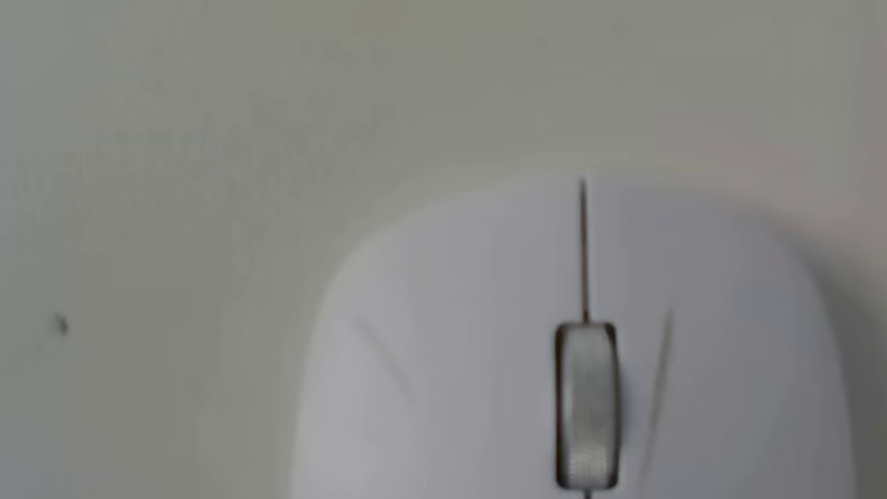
In real life, the grey scroll wheel is about 0.7 inches long.
As the crow flies, the mouse at [571, 498] to the grey scroll wheel at [587, 344] is 0.6 inches.
